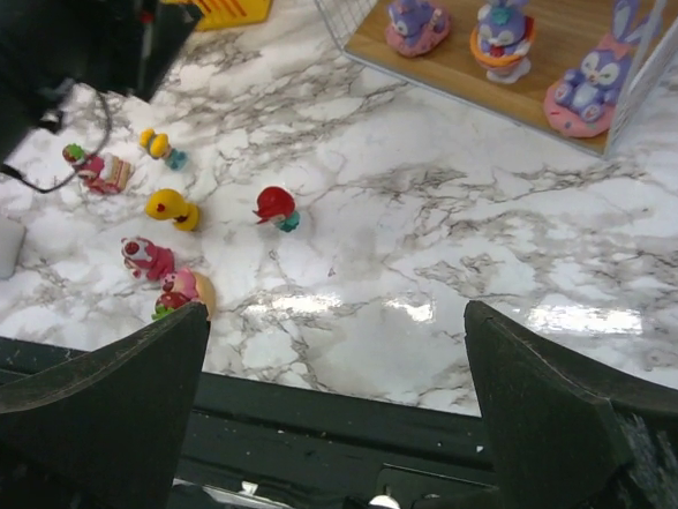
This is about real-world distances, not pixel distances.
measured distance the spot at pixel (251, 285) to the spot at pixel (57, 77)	267 millimeters
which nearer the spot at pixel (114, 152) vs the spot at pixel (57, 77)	the spot at pixel (57, 77)
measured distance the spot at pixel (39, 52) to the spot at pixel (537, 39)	394 millimeters
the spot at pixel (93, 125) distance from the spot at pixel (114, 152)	75 millimeters
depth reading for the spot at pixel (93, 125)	639 millimeters
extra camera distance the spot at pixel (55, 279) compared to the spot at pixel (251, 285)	112 millimeters
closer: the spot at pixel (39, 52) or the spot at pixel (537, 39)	the spot at pixel (39, 52)
